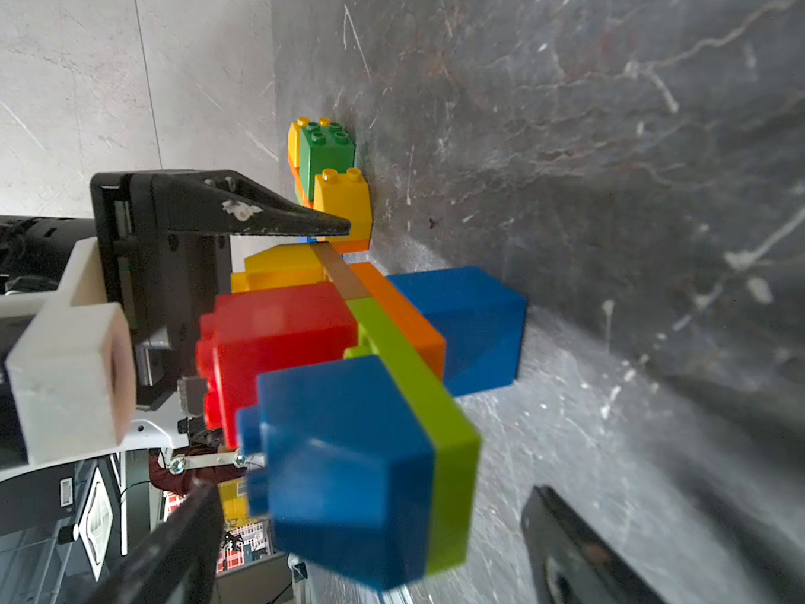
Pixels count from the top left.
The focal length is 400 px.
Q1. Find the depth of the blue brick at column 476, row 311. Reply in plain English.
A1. 129 millimetres or so.

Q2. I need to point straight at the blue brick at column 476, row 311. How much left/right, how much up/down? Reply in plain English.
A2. The offset is 31 millimetres right and 21 millimetres up.

